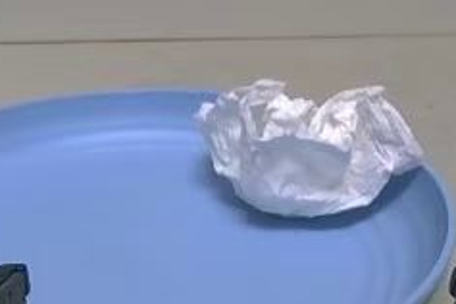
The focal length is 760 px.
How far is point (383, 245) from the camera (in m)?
0.226
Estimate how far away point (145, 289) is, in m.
0.228
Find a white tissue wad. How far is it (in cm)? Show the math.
Location: (295, 156)
Edges: (208, 148), (420, 148)
Span in the image = 420 - 208 = 212 px
Physical span ~ 6.7 cm
Depth = focal length * physical span / span in the image = 760 * 6.7 / 212 = 24.0 cm
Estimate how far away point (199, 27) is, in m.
0.487
